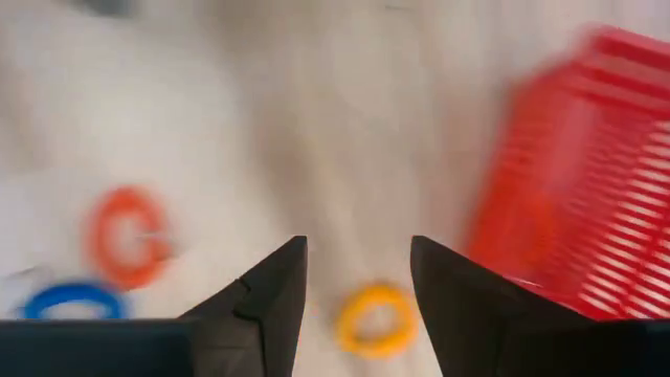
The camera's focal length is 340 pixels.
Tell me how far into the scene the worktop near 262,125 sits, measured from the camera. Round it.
19 cm
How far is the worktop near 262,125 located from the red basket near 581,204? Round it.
20 cm
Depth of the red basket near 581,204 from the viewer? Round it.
21 cm
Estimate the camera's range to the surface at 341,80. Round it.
19 cm
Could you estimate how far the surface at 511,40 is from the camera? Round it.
19 cm
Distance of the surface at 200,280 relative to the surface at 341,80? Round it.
15 cm
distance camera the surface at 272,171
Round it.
20 cm
